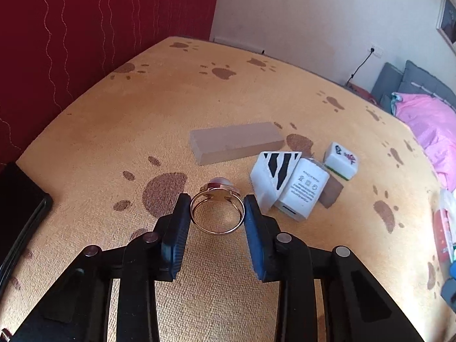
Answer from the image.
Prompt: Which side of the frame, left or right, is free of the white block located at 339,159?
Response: Left

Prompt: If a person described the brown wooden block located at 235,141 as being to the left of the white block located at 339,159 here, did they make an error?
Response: No

